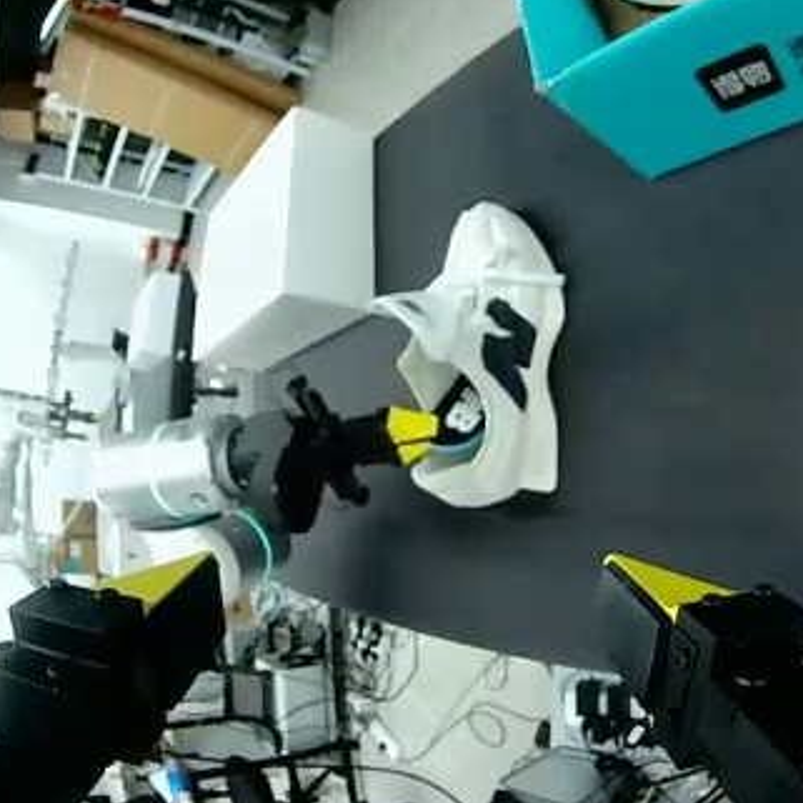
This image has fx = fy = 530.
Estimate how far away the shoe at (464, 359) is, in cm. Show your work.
True size ≈ 14.1 cm
Edge pixels: (403, 375), (556, 337)
Size in pixels = sqrt((556 - 403)^2 + (375 - 337)^2) = 158 px
Depth = focal length * true size / size in pixels = 530 * 14.1 / 158 = 47.3 cm
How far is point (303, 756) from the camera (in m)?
1.68
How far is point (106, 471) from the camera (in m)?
0.49
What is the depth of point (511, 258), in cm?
45.8
